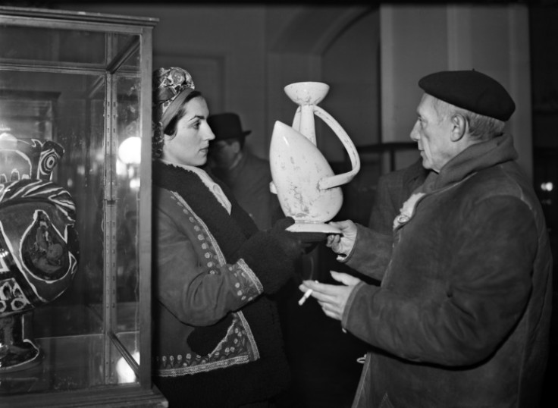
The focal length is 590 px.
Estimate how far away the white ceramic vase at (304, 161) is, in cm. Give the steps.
Endpoints: (314, 81), (314, 232)
Real size ≈ 36.9 cm
Size in the image = 232 - 81 = 151 px
Distance from the camera = focal length * real size / size in the image = 590 * 36.9 / 151 = 144.2 cm
